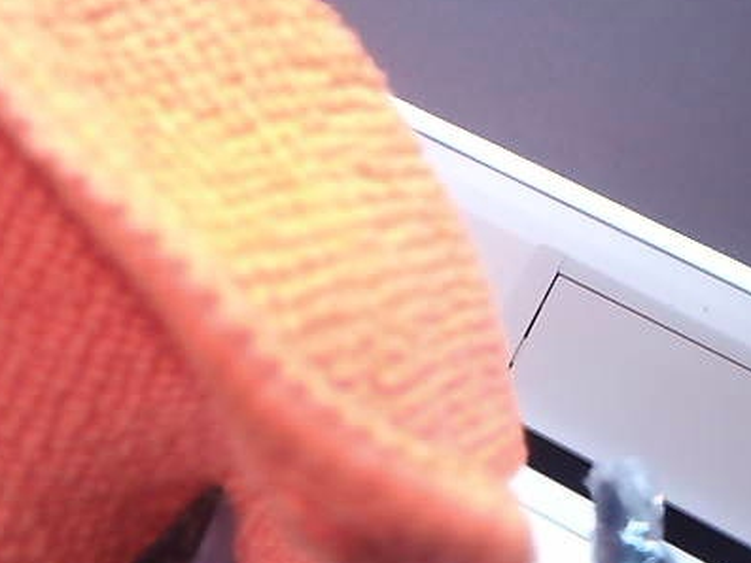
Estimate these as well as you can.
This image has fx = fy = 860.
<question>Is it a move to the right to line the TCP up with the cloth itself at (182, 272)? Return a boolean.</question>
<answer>False</answer>
